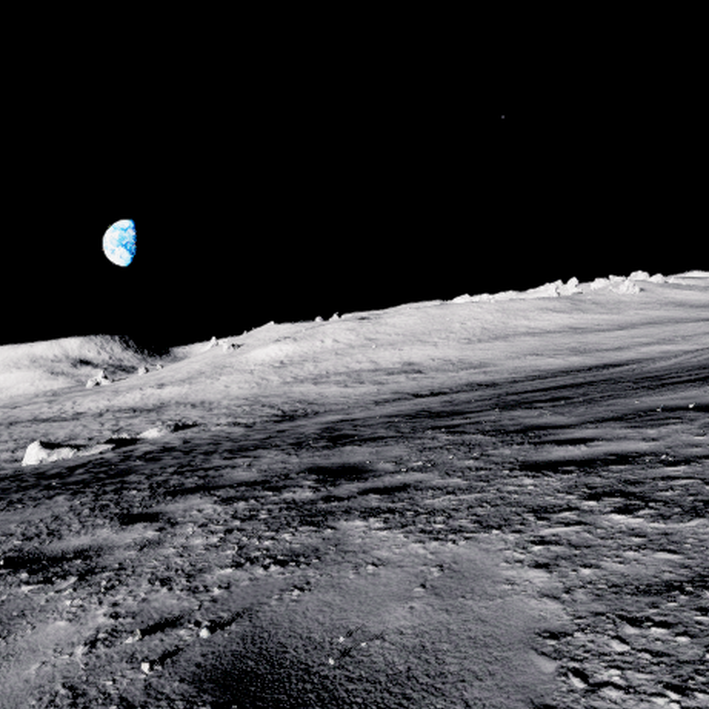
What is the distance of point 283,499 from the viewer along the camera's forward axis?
430cm

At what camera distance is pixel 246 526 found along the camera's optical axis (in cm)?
355

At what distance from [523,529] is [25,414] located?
82106 mm

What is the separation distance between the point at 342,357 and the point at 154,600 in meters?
64.7

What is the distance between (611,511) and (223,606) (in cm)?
199

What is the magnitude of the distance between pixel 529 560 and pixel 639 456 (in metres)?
2.08

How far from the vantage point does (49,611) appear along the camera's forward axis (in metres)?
2.52

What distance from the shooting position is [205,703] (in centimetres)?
147

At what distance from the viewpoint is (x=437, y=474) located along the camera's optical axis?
4.22 metres

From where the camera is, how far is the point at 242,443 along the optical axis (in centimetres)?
1254

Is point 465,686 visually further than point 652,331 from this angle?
No

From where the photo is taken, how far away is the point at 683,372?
9.49m

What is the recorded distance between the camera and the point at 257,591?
2290mm

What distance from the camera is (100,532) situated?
4207mm

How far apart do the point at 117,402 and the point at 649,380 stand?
67.5 m

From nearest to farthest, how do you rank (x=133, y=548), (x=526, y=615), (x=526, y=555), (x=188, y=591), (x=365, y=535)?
(x=526, y=615), (x=526, y=555), (x=188, y=591), (x=365, y=535), (x=133, y=548)

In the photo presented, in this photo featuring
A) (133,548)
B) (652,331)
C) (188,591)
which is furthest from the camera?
(652,331)

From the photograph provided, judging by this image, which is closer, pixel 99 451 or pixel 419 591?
pixel 419 591

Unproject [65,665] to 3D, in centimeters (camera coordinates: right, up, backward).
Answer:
(-111, -120, -189)

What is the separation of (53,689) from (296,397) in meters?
42.0

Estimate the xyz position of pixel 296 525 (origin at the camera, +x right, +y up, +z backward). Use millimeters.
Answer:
(-394, -1183, -3355)

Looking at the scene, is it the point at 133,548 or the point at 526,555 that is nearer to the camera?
the point at 526,555

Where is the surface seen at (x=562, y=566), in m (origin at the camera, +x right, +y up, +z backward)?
(0.86, -0.88, -1.97)
